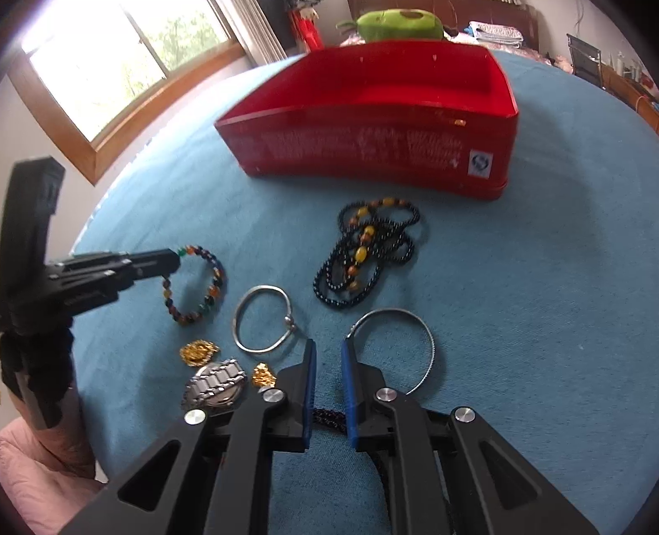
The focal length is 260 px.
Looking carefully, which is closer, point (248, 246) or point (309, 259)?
point (309, 259)

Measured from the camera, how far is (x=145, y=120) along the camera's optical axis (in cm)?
101.9

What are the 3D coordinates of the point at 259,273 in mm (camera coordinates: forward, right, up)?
(177, -49, -4)

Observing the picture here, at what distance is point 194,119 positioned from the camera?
1.627ft

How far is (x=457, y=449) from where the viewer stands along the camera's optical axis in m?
0.050

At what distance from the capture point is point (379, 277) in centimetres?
14.9

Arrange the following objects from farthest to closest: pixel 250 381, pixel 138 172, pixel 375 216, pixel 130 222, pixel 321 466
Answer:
pixel 138 172 > pixel 130 222 > pixel 375 216 > pixel 250 381 > pixel 321 466

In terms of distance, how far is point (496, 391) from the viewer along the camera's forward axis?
98 mm

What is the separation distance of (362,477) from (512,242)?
16.3 cm

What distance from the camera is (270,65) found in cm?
60.0

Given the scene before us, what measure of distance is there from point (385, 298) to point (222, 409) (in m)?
0.119

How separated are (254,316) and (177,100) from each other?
173.0 cm

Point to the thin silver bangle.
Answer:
(395, 343)

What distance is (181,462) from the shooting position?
0.041m

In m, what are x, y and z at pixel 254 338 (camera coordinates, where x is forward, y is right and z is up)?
(0.154, -0.048, -0.045)

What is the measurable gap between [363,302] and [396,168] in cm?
9.8

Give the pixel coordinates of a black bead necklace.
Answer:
(370, 255)

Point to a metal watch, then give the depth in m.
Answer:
(216, 386), 0.127 m

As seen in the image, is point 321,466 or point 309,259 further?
point 309,259

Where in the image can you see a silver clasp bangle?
[264, 320]

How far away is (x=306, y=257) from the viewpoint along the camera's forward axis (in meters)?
0.172
